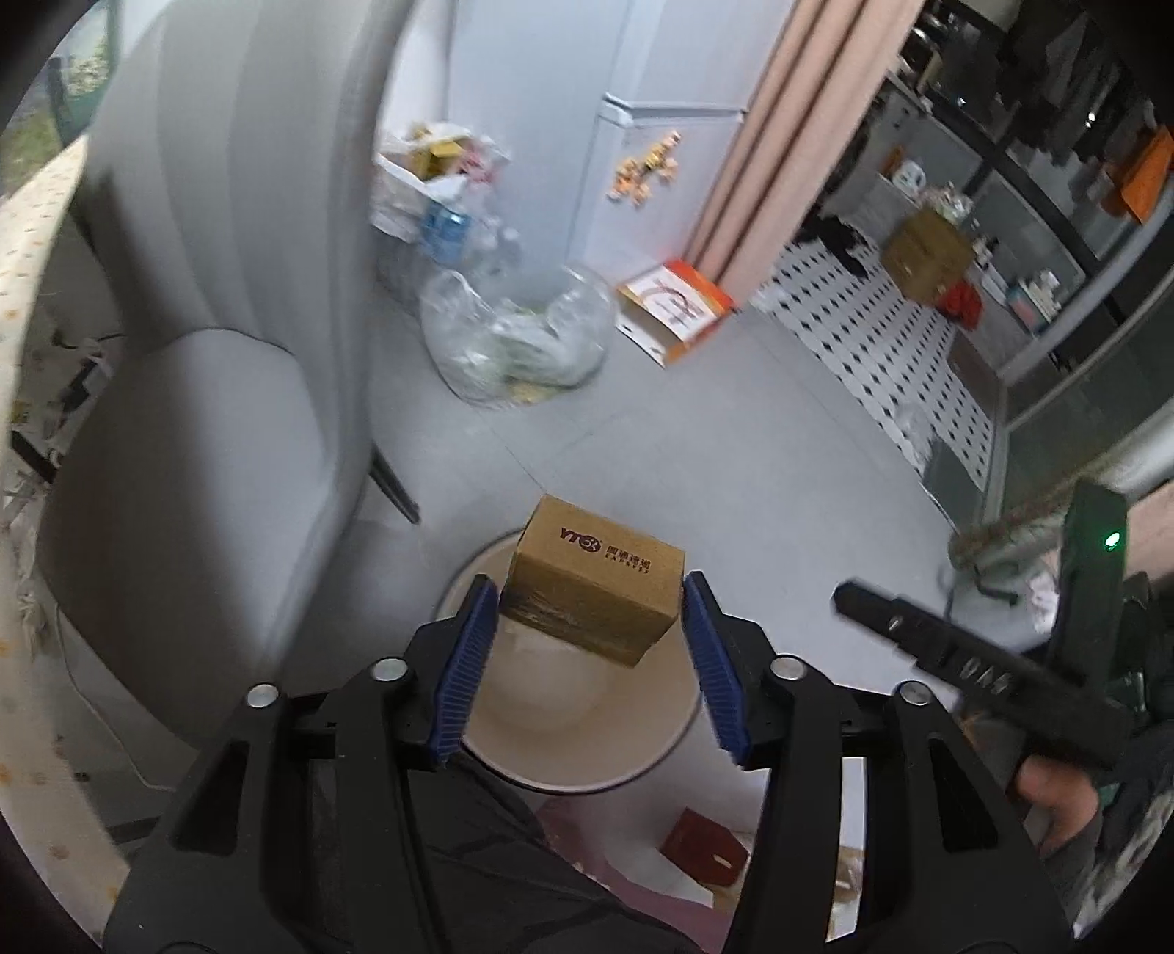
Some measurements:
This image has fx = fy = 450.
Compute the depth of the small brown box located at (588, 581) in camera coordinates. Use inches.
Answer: roughly 4.5 inches
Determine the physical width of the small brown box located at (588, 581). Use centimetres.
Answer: roughly 4.5 centimetres
